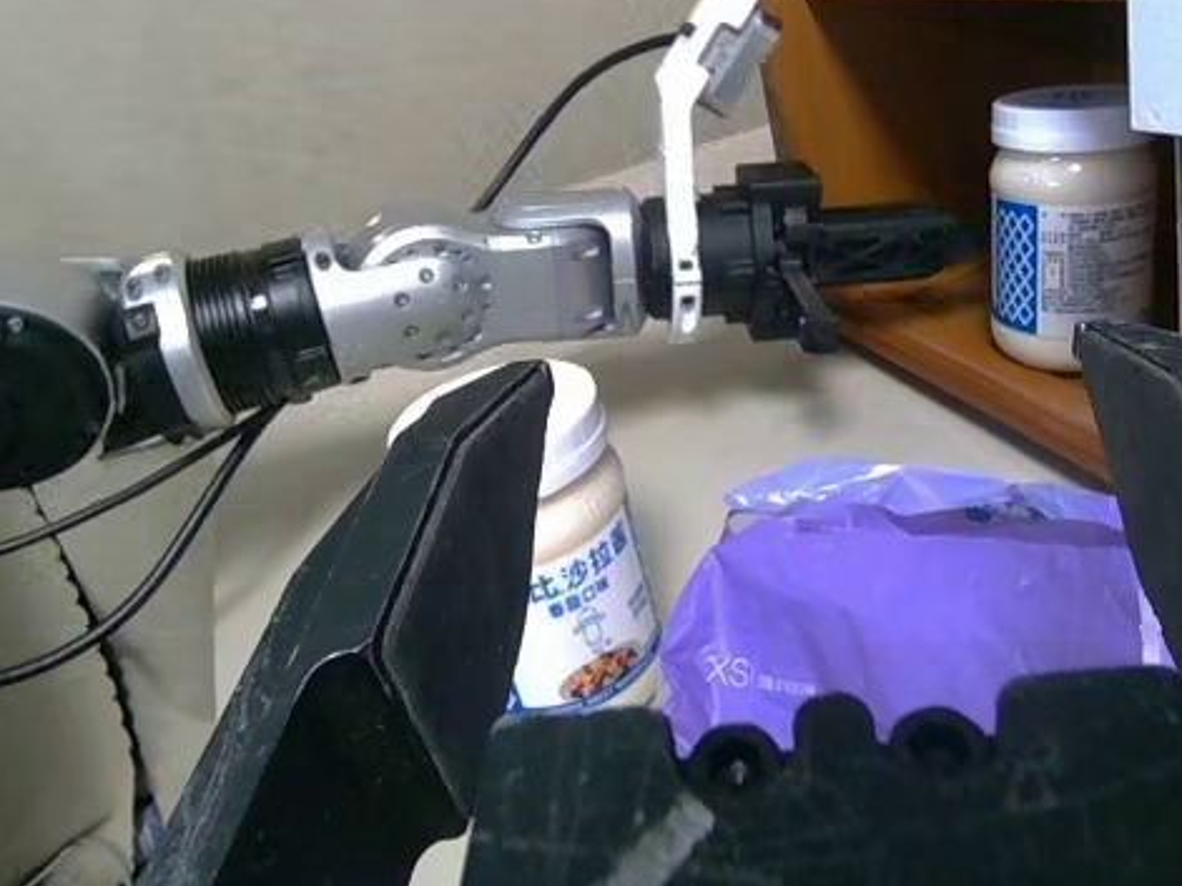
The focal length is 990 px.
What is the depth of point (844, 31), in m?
0.426
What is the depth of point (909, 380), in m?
0.412
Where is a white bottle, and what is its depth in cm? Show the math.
Pixel: (1072, 171)
Edge pixels: (995, 228), (1153, 228)
Size in the image = 1153 - 995 = 158 px
Actual size ~ 5.2 cm
Distance from the camera = focal length * actual size / size in the image = 990 * 5.2 / 158 = 32.6 cm
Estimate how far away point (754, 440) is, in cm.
37.7
